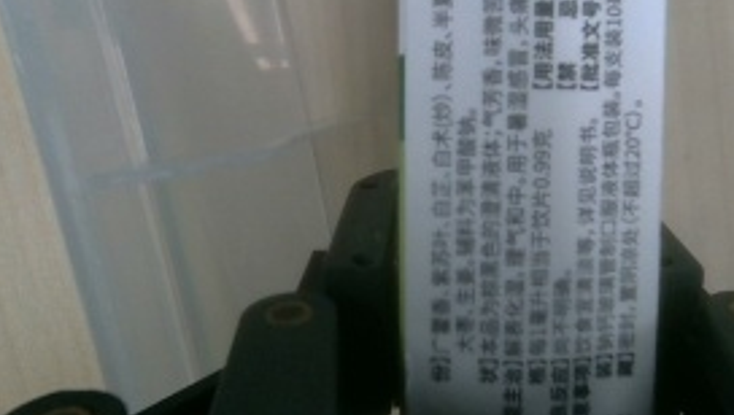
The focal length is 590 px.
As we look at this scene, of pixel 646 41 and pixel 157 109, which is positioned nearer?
pixel 646 41

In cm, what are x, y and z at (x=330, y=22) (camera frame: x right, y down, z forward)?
(-1.0, -5.1, 16.3)

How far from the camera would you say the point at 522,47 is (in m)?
0.061

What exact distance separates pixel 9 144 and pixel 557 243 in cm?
16.9

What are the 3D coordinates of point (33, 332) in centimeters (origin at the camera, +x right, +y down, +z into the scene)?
(-10.1, 3.8, 19.2)

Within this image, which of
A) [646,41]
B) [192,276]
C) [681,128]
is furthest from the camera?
[192,276]

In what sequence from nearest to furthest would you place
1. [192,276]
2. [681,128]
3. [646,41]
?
1. [646,41]
2. [681,128]
3. [192,276]

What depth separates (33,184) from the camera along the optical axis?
181 millimetres

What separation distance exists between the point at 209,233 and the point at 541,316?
132 mm

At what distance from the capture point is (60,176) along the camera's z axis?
0.589 feet

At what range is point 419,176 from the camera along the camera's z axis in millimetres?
64

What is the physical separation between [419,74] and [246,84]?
0.376 feet

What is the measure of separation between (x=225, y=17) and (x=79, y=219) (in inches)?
2.91

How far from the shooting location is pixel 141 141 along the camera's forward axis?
0.574 feet

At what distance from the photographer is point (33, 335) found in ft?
0.631

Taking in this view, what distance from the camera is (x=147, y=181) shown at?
0.178 meters

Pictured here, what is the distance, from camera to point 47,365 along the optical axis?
7.65 inches

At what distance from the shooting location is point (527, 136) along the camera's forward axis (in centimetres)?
6.3

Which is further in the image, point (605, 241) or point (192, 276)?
point (192, 276)

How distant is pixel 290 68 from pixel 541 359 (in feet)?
0.400

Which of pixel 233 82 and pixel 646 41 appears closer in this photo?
pixel 646 41

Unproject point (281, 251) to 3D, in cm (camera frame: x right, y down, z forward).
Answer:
(-2.5, 1.3, 17.9)

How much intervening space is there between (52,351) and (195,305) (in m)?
0.047
